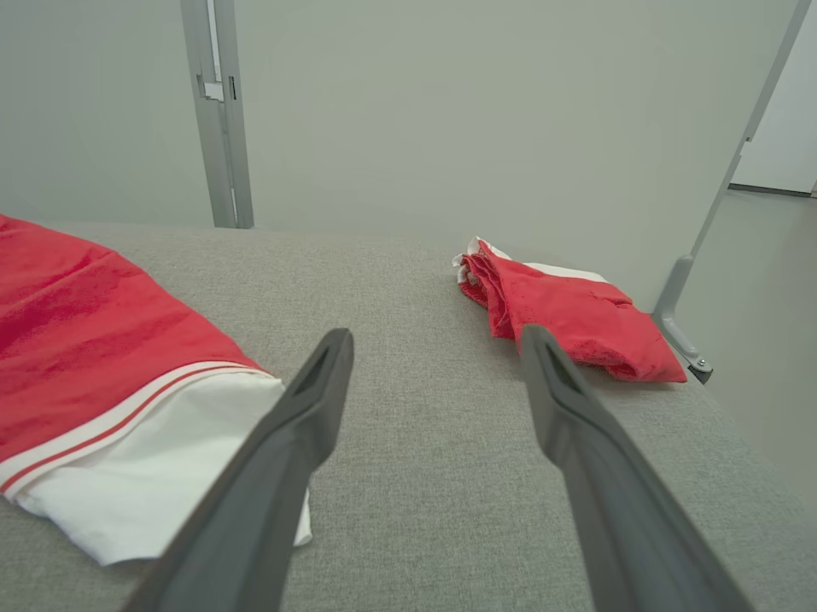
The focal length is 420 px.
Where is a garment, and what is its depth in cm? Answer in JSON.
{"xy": [529, 293], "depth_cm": 32.0}
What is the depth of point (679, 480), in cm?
25.9
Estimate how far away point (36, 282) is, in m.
0.290
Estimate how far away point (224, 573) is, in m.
0.055
